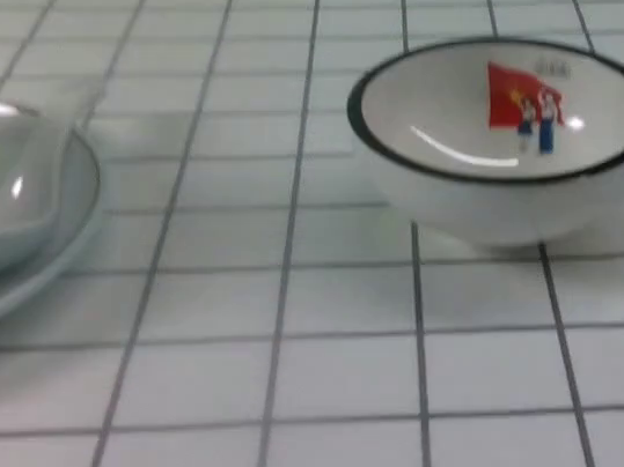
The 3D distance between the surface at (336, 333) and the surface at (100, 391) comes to 7.6 cm.
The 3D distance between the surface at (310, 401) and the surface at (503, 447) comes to 6.3 cm.
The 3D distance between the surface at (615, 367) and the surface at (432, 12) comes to 29.4 cm.
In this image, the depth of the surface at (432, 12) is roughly 57.2 cm.
